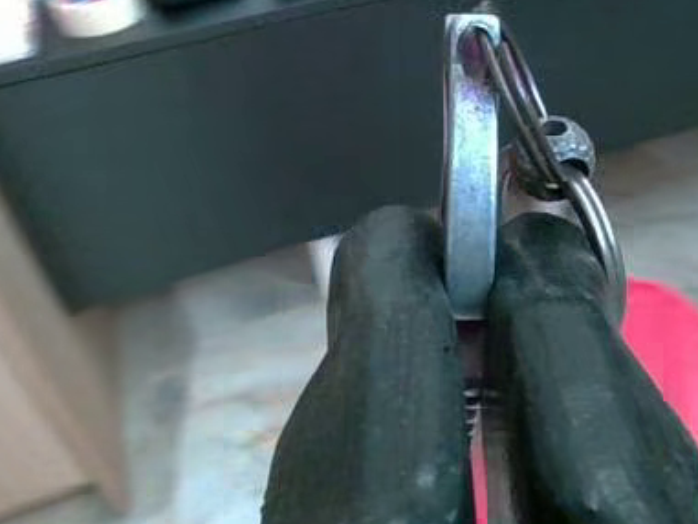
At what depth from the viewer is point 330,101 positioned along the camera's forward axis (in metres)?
0.930

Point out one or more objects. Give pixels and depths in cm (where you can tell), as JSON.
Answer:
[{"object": "metal hook", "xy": [469, 145], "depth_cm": 8.5}, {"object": "key ring", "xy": [556, 163]}]

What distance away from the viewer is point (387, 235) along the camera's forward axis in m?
0.087

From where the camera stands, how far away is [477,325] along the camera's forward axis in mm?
87

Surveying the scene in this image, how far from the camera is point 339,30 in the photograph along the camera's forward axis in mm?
875

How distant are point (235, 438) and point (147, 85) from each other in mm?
524

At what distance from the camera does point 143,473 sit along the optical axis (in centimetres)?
108.3

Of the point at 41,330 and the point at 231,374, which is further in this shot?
the point at 231,374

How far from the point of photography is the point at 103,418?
1042mm

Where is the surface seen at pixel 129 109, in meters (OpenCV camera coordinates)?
(-0.250, -0.175, 0.868)

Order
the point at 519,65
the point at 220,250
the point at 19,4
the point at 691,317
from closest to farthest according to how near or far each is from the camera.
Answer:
the point at 519,65 < the point at 691,317 < the point at 19,4 < the point at 220,250

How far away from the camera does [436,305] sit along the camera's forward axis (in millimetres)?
75

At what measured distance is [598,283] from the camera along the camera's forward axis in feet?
0.267

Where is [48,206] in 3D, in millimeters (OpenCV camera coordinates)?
(-355, -67, 912)

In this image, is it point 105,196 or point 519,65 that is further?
point 105,196

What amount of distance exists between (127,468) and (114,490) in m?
0.082

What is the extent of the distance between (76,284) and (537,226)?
0.977 meters

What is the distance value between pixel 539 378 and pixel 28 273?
36.59 inches
